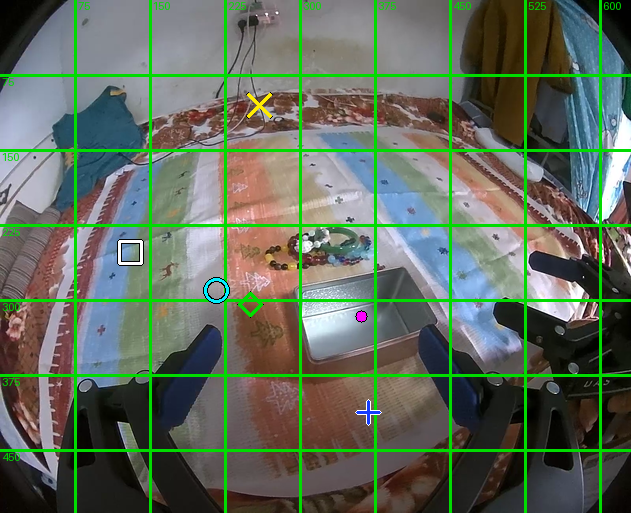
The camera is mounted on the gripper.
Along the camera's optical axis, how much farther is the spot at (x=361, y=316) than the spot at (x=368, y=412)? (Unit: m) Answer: Roughly 0.090 m farther from the camera.
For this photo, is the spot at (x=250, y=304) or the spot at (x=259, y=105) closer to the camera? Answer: Closer: the spot at (x=250, y=304)
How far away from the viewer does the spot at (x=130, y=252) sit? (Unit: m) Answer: About 0.356 m from the camera.
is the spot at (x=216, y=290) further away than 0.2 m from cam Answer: yes
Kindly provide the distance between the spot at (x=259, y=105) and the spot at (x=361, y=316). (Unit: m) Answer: Approximately 0.925 m.
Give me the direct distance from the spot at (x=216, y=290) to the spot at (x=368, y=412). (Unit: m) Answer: They're about 0.251 m apart.
